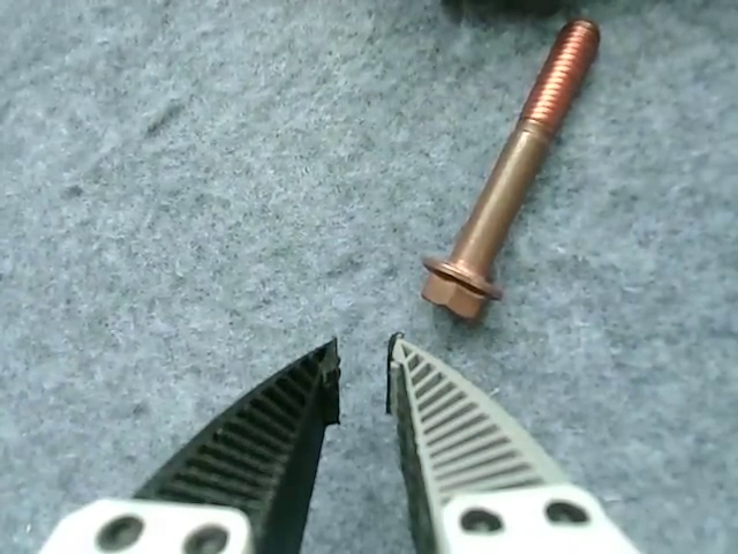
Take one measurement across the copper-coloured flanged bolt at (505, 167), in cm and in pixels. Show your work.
Real size ≈ 7.2 cm
Endpoints: (449, 308), (560, 30)
Size in the image = sqrt((560 - 449)^2 + (308 - 30)^2) = 299 px
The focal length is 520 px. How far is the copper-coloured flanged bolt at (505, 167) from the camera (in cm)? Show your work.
Depth = focal length * real size / size in the image = 520 * 7.2 / 299 = 12.5 cm
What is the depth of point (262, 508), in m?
0.080
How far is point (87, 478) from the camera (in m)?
0.164
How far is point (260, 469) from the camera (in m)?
0.088
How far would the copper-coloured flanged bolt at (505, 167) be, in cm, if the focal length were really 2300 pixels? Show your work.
Depth = focal length * real size / size in the image = 2300 * 7.2 / 299 = 55.4 cm
